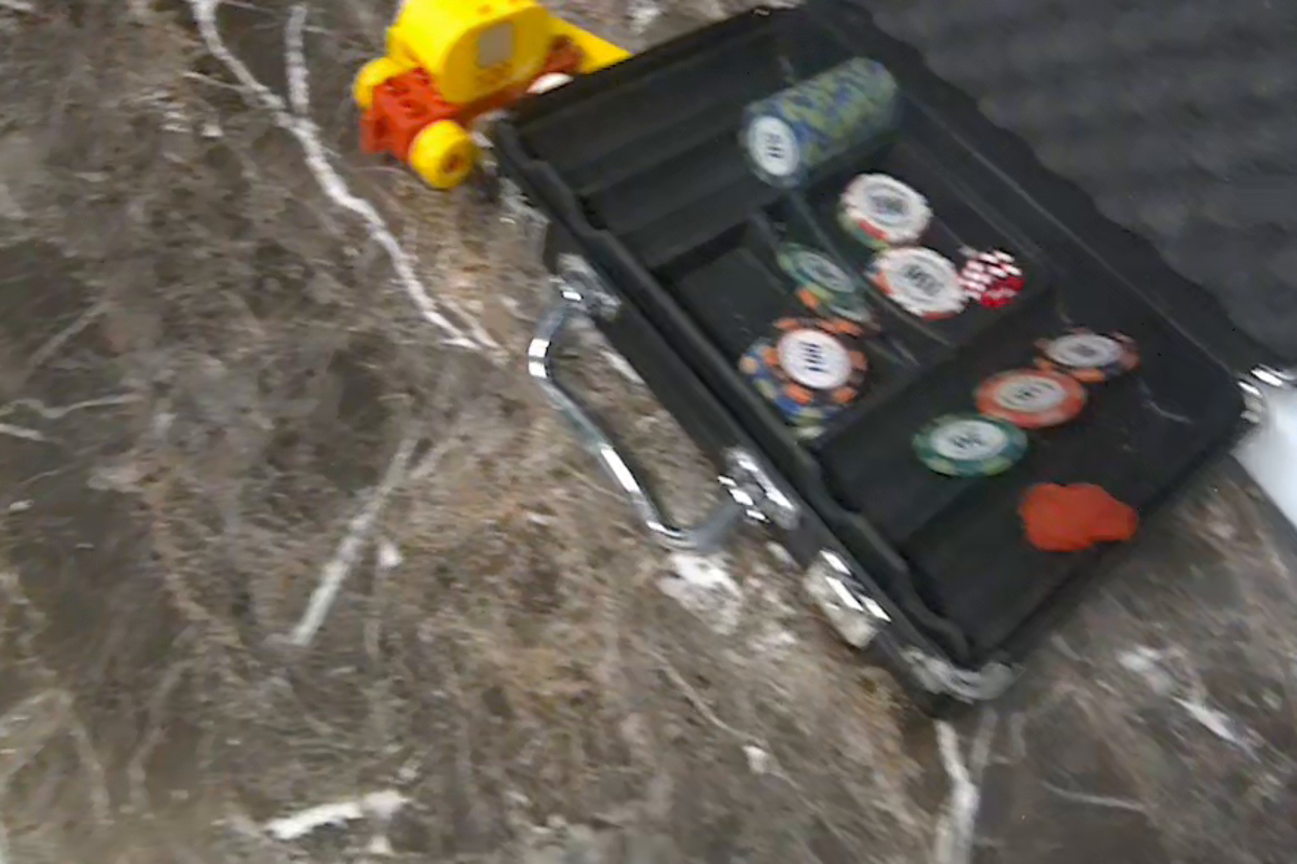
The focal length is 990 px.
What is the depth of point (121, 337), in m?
0.385
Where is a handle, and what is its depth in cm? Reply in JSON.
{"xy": [581, 299], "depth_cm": 39.3}
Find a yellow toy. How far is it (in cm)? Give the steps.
Pixel: (471, 34)
Edges: (362, 142), (543, 6)
Span in the image = sqrt((543 - 362)**2 + (142 - 6)**2) = 226 px
Real span ~ 9.8 cm
Distance from the camera = focal length * real span / span in the image = 990 * 9.8 / 226 = 42.9 cm
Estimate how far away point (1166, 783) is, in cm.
34.7
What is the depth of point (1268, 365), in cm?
40.8
